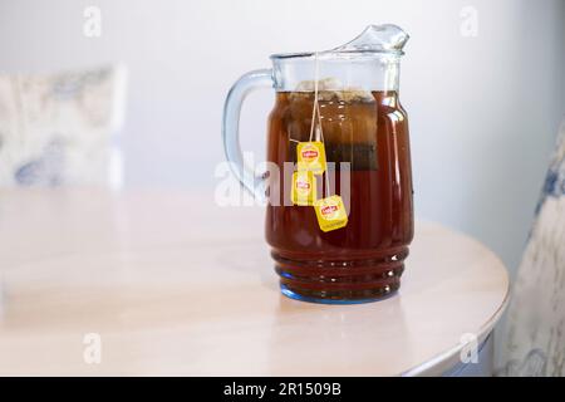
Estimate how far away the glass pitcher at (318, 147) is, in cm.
67.4
